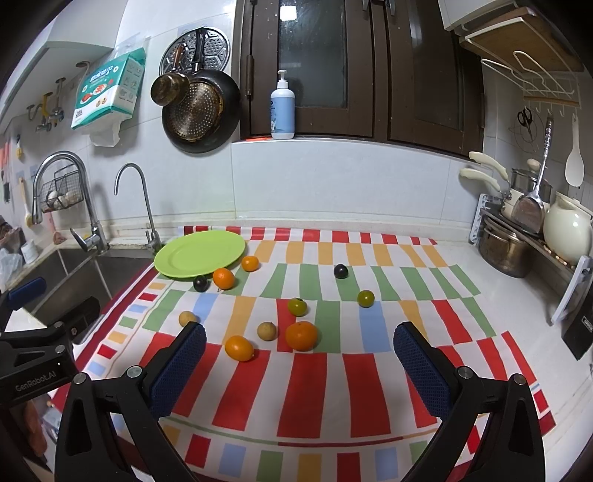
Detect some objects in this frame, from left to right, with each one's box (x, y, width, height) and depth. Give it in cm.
1. striped tablecloth: [77, 226, 478, 256], 24.2 cm
2. metal faucet: [114, 163, 48, 92], 51.6 cm
3. green plate: [155, 230, 90, 48], 48.6 cm
4. black frying pan: [162, 49, 78, 104], 42.5 cm
5. small brown longan: [178, 311, 20, 16], 29.3 cm
6. black round fruit: [193, 275, 16, 18], 37.6 cm
7. green cherry tomato: [288, 298, 19, 19], 32.7 cm
8. black round fruit: [334, 264, 15, 15], 41.7 cm
9. green cherry tomato: [357, 290, 18, 18], 34.4 cm

